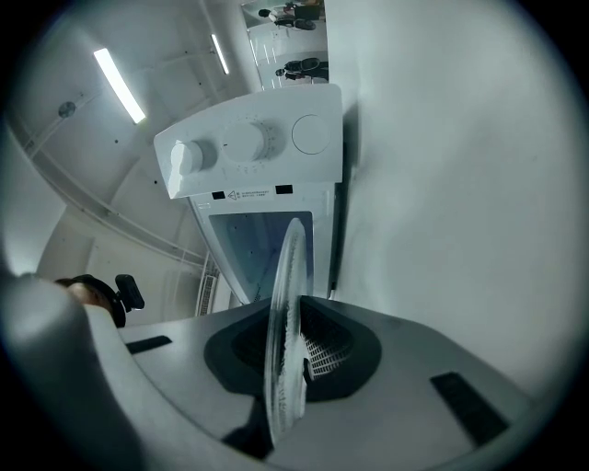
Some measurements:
Q: Looking from the camera, how much further away is the spot at <303, 201> than the spot at <185, 152>?
A: 6.9 centimeters.
Q: Can you tell how far the knobs at <225, 148> is from the camera?
A: 10.7 centimeters.
Q: Estimate depth: the spot at <301, 192>.
A: 17.5 centimeters.
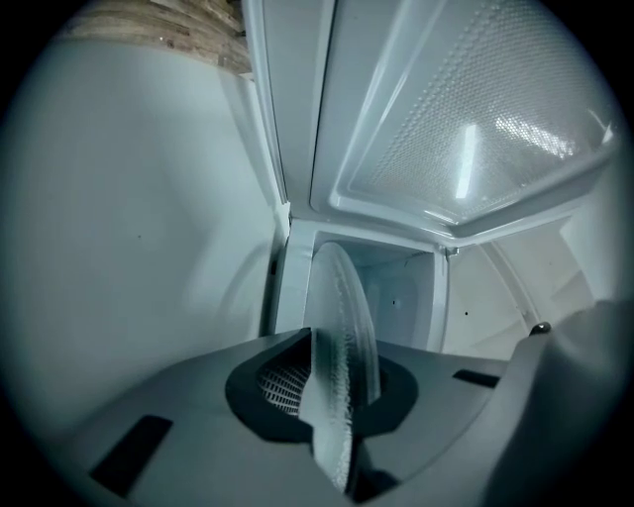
Q: Looking from the camera, how much further away is the spot at <387, 313> than the spot at <408, 360>?
A: 24.5 centimeters.
Q: Can you tell how far the spot at <410, 251> is from the camera?
A: 19.3 centimeters.
Q: Estimate depth: the spot at <289, 340>.
A: 8.7 centimeters.
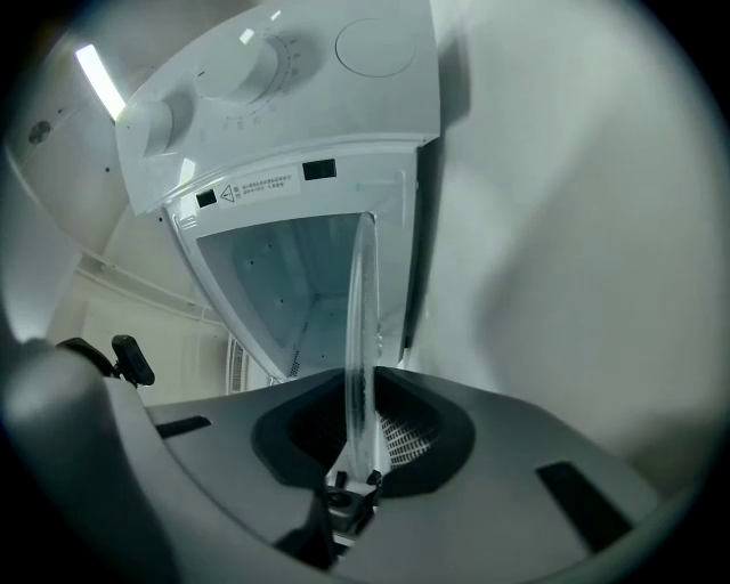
Q: Can you tell how far the spot at <453, 387> is from the camera?
A: 7.5 centimeters.
Q: Estimate depth: the spot at <467, 338>.
A: 9.8 centimeters.
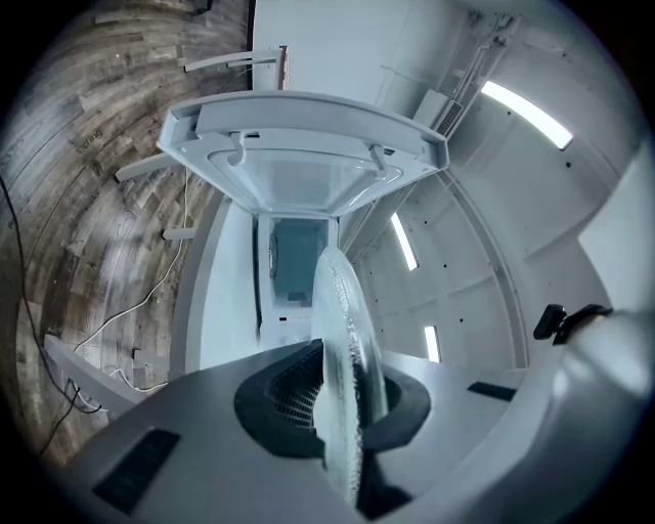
Q: Can you tell how far the spot at <351, 380> is from the camera?
A: 6.9 centimeters.
Q: Estimate depth: the spot at <292, 142>.
A: 10.1 centimeters.
